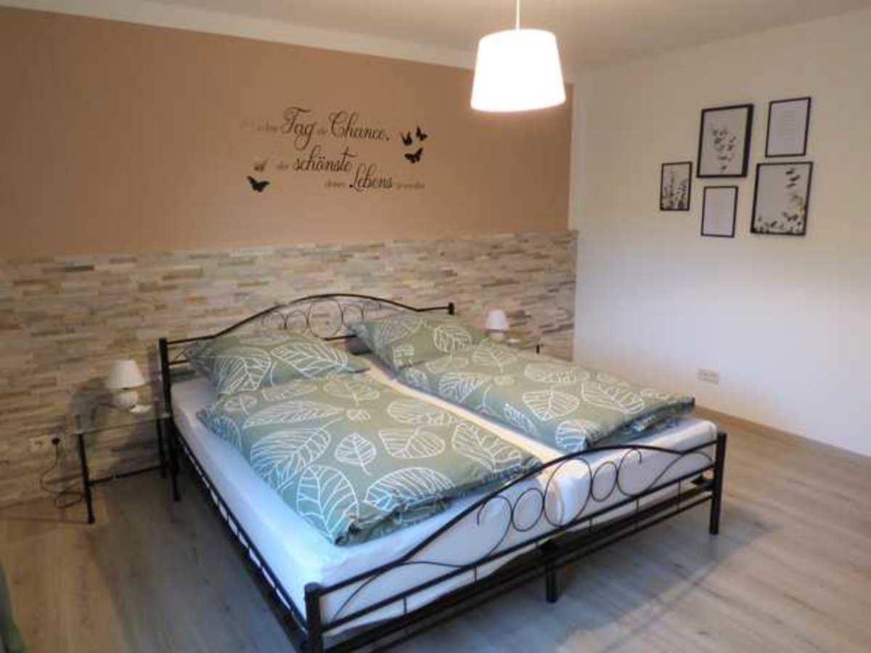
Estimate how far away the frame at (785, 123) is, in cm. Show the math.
Opposite edges: (788, 98), (788, 157)
Physical size ~ 33.9 cm
Apparent size = 157 - 98 = 59 px
Focal length ~ 580 px
Distance = focal length * physical size / apparent size = 580 * 33.9 / 59 = 333.3 cm
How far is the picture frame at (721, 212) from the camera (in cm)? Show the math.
Opposite edges: (719, 186), (719, 237)
Physical size ~ 33.1 cm
Apparent size = 237 - 186 = 51 px
Distance = focal length * physical size / apparent size = 580 * 33.1 / 51 = 376.4 cm
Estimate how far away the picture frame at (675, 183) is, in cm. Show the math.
Opposite edges: (676, 161), (674, 211)
Physical size ~ 34.1 cm
Apparent size = sqrt((676 - 674)**2 + (211 - 161)**2) = 50 px
Distance = focal length * physical size / apparent size = 580 * 34.1 / 50 = 395.6 cm
